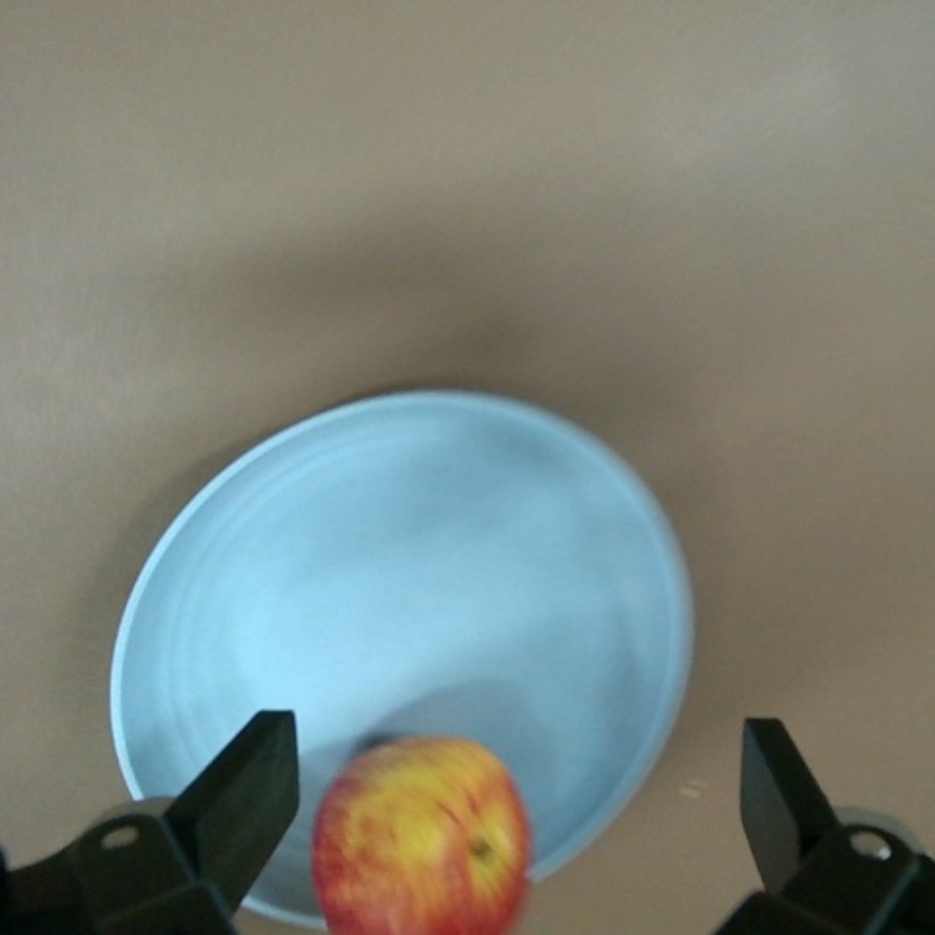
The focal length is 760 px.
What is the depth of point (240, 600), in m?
0.252
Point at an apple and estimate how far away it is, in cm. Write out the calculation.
Location: (423, 842)
Edges: (314, 835), (530, 835)
Size in the image = 530 - 314 = 216 px
Physical size ≈ 7.5 cm
Depth = focal length · physical size / size in the image = 760 · 7.5 / 216 = 26.4 cm
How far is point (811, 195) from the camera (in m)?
0.307
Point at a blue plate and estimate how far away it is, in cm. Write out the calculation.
Location: (408, 565)
Edges: (109, 715), (687, 587)
Size in the image = √((687 - 109)² + (715 - 587)²) = 592 px
Physical size ≈ 20.0 cm
Depth = focal length · physical size / size in the image = 760 · 20.0 / 592 = 25.7 cm
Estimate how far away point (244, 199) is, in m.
0.237
